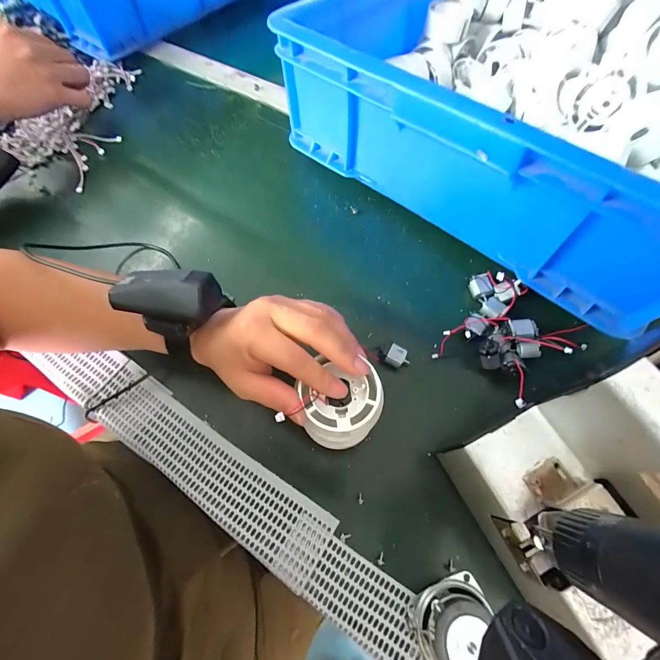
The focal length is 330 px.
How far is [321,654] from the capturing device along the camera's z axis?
0.79 metres

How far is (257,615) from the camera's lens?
324mm

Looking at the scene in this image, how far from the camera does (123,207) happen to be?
0.42 m

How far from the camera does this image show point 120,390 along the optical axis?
1.004ft

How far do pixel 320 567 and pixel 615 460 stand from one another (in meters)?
0.21

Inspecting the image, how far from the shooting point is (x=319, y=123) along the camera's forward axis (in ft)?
1.16

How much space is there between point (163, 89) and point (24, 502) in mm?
563

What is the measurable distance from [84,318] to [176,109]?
0.38 metres

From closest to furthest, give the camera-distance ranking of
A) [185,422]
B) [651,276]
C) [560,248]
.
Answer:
[651,276] → [560,248] → [185,422]

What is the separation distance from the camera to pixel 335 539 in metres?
0.26

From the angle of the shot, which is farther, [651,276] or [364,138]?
[364,138]

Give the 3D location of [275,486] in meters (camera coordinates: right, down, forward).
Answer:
(-0.045, 0.129, 0.272)

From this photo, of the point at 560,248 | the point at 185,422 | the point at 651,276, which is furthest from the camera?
the point at 185,422

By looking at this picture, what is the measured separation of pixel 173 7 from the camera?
58.3cm

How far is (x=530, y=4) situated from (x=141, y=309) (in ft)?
1.81

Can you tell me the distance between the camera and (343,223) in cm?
38.5

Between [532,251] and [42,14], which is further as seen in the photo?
[42,14]

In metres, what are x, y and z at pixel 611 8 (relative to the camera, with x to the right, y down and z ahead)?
(0.277, -0.317, 0.325)

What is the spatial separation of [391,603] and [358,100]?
40.1cm

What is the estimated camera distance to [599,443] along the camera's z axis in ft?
0.64

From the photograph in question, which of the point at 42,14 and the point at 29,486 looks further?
the point at 42,14

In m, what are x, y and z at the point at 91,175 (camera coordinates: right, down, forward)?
(-0.306, -0.198, 0.424)

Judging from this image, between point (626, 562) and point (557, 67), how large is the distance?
1.529ft
